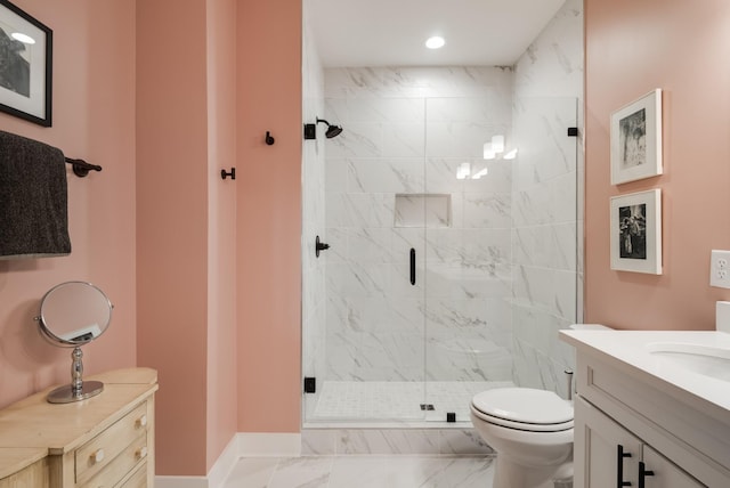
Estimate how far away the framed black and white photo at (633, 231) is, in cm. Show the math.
Edge pixels: (637, 191), (637, 273)
Real span: about 33.5 cm
Span in pixels = 273 - 191 = 82 px
Focal length: about 400 px
Distance = focal length * real span / span in pixels = 400 * 33.5 / 82 = 163.4 cm
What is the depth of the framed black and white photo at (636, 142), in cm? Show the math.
Edge pixels: (661, 89), (611, 184)
Real span: about 44.0 cm
Span in pixels = sqrt((661 - 611)^2 + (184 - 89)^2) = 107 px
Distance = focal length * real span / span in pixels = 400 * 44.0 / 107 = 164.5 cm
